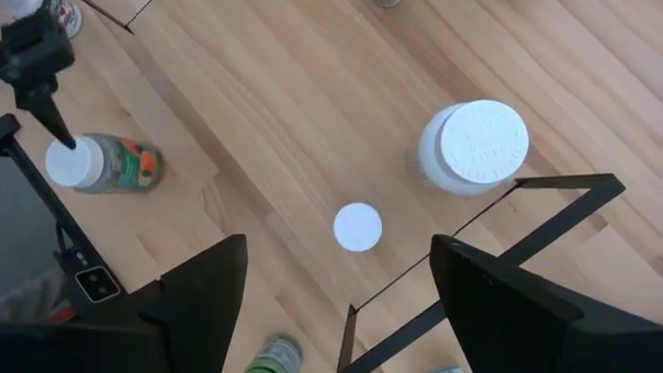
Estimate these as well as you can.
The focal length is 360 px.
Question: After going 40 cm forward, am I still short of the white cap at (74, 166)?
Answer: nope

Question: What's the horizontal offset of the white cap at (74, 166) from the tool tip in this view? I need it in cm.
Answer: 23.5 cm to the left to line up with the white cap at (74, 166).

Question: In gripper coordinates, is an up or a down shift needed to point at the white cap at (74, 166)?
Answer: For pointing at the white cap at (74, 166), the required vertical shift in the tool frame is down.

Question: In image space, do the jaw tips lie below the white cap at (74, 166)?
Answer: Yep.

